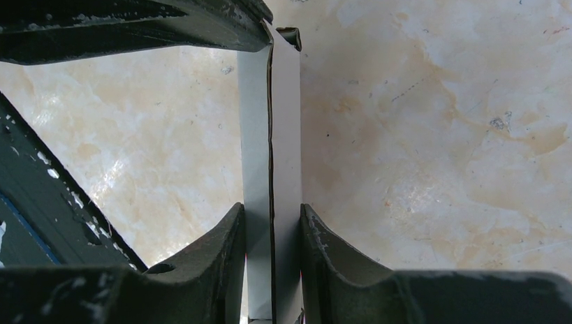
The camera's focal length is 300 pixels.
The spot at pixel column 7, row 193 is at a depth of 11 in.
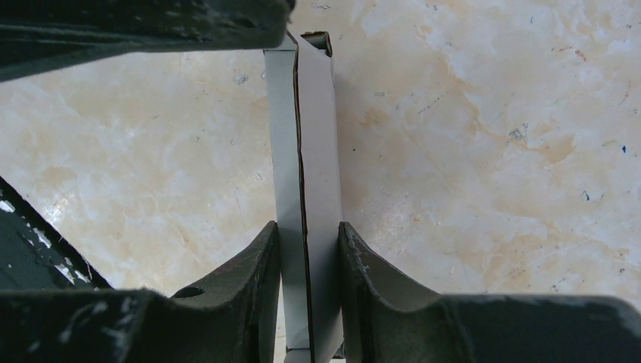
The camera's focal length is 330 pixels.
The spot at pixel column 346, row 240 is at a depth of 5 in.
